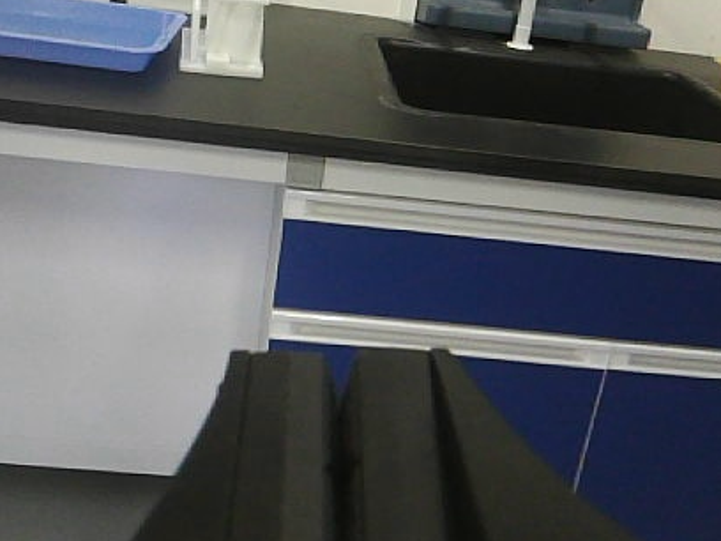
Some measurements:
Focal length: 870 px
- What depth would a depth sensor at the camera report for pixel column 186, row 62?
- Around 1031 mm.
- Which of these is closer to the viewer: pixel column 622, row 6 or pixel column 356, row 190?
- Pixel column 356, row 190.
- distance from pixel column 562, row 342 to pixel column 674, row 354?
- Around 132 mm.
- From this vantage point, how far off is pixel column 562, row 342?
- Around 1016 mm.
- distance camera pixel column 234, row 57
- Around 1038 mm.
- How far away does pixel column 674, row 354 sit from the point where this was shot?
- Around 1035 mm.
- Under 2100 mm from the camera, pixel column 267, row 340?
- Yep.
- Estimate how far pixel column 267, row 340 lies from pixel column 356, row 190 in the physical scene.
- Around 204 mm.
